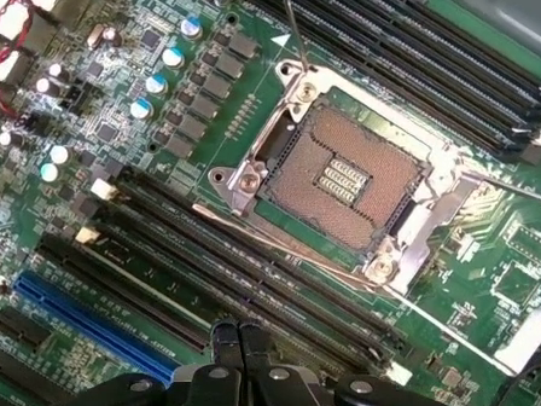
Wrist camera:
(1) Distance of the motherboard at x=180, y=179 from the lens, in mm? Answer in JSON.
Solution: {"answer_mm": 215}
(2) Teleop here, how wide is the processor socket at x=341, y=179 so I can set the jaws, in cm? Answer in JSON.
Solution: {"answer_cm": 5.8}
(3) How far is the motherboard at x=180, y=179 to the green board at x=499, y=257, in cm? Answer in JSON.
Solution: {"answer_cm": 14.7}
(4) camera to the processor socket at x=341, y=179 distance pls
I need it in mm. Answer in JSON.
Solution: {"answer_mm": 211}
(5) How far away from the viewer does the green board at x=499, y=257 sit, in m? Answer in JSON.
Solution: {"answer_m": 0.210}
